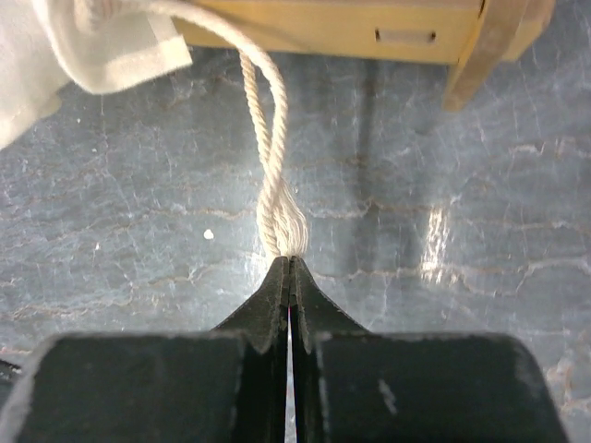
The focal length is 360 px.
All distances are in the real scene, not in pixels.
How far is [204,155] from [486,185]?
17.4 centimetres

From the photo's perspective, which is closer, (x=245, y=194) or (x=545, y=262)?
(x=545, y=262)

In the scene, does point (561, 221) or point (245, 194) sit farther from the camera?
point (245, 194)

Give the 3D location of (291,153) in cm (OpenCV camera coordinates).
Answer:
(-0.2, -4.3, 22.5)

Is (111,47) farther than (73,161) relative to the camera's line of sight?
No

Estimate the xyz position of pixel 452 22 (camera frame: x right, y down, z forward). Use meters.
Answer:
(0.051, -0.064, 0.115)

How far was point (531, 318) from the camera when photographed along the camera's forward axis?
0.643 ft

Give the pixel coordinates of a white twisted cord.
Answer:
[268, 157]

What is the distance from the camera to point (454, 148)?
0.198 m

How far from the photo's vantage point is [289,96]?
0.729 feet

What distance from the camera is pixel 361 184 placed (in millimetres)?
215

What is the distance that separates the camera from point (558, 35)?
7.06 inches

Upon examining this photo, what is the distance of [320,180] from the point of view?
0.728 ft

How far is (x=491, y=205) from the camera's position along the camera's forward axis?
0.196m

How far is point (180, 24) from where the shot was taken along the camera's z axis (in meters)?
0.151

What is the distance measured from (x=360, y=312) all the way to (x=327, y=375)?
20.0 centimetres

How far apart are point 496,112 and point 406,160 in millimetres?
52
